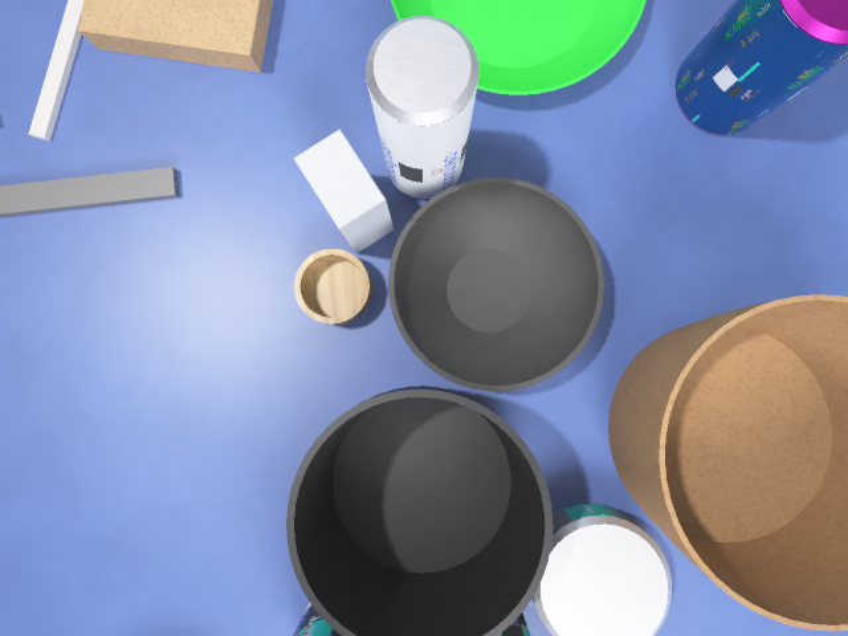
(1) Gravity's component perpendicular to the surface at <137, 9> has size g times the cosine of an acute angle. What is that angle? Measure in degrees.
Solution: 0 degrees.
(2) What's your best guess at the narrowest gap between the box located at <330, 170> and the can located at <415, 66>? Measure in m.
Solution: 0.017 m.
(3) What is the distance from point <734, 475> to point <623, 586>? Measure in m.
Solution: 0.107 m.
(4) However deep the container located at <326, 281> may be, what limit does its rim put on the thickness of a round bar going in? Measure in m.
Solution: 0.041 m.
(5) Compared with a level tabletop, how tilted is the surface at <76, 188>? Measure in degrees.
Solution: 0 degrees.
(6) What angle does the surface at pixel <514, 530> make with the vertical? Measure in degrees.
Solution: 3 degrees.
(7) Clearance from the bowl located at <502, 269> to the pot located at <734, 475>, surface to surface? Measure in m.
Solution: 0.037 m.
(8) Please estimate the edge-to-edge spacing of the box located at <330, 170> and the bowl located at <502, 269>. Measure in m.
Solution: 0.012 m.
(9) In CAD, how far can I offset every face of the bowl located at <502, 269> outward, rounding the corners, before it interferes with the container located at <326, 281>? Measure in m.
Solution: 0.019 m.
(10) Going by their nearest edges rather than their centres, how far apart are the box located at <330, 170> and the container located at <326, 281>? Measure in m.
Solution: 0.004 m.
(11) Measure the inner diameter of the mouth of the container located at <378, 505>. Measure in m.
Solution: 0.127 m.
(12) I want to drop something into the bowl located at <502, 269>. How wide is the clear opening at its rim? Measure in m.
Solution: 0.125 m.
